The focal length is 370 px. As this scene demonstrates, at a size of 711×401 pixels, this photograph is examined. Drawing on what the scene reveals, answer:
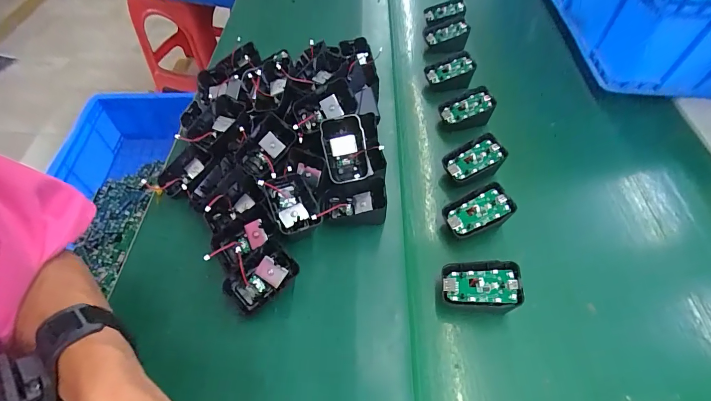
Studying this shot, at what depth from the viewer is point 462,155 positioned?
17.40 inches

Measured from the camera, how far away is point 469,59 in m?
0.55

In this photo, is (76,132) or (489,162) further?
(76,132)

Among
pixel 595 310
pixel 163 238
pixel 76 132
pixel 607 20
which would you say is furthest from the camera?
pixel 76 132

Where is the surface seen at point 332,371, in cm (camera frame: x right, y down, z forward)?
(-2.0, 14.4, 31.0)

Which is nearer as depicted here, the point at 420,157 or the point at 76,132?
the point at 420,157

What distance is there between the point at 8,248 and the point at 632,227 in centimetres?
56.5

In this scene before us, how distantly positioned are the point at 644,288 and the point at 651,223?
0.306ft

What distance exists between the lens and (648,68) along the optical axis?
0.50m

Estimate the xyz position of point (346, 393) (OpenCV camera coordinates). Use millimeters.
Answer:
(-8, 157, 300)

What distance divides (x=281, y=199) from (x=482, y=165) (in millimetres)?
234

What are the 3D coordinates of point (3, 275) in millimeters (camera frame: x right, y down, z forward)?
(-235, 50, 246)

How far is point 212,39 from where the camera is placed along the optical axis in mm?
1333

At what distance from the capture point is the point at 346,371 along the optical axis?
0.31 metres

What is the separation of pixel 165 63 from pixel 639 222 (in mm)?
2256

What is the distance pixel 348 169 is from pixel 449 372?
22.2cm

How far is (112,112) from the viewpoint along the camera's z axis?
995mm

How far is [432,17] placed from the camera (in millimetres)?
660

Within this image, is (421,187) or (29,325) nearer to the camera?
(29,325)

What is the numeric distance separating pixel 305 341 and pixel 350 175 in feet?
0.58

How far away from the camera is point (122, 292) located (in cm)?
36.2

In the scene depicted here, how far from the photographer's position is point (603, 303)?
14.07 inches

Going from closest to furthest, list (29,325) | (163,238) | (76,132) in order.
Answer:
1. (29,325)
2. (163,238)
3. (76,132)
